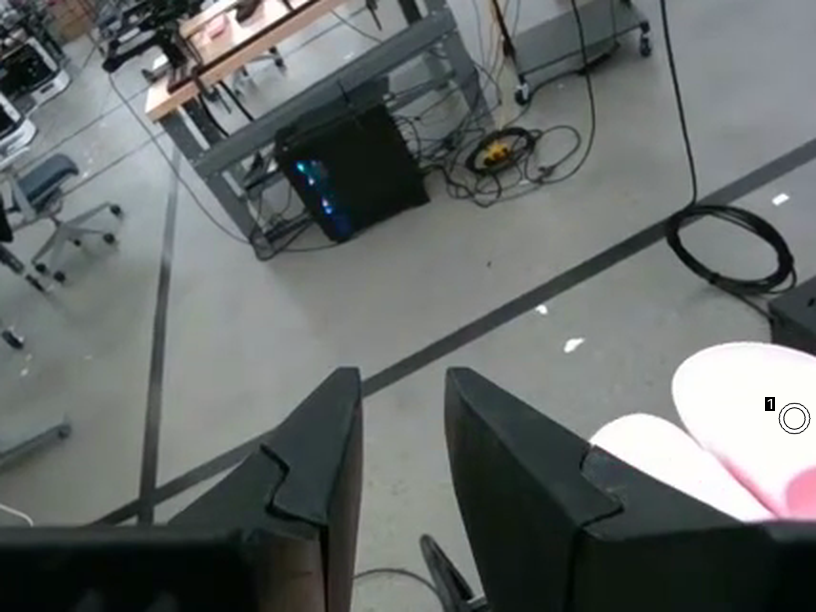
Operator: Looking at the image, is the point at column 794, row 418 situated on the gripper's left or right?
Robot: right
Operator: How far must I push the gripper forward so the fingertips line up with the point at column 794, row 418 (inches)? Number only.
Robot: 7.8
